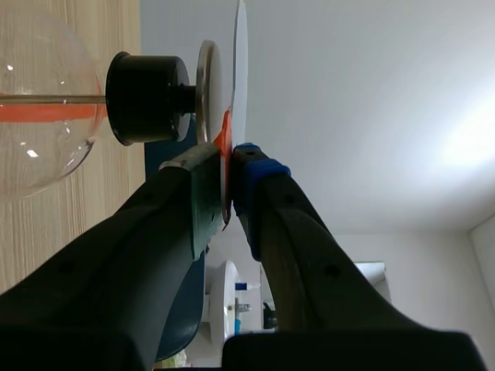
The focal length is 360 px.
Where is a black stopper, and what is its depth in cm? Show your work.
Pixel: (150, 95)
Edge pixels: (150, 56), (150, 141)
Size in the image = 141 - 56 = 85 px
Real size ≈ 3.5 cm
Distance from the camera = focal length × real size / size in the image = 360 × 3.5 / 85 = 14.8 cm
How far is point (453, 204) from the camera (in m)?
2.238
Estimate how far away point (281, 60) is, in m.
1.220
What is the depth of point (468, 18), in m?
1.083
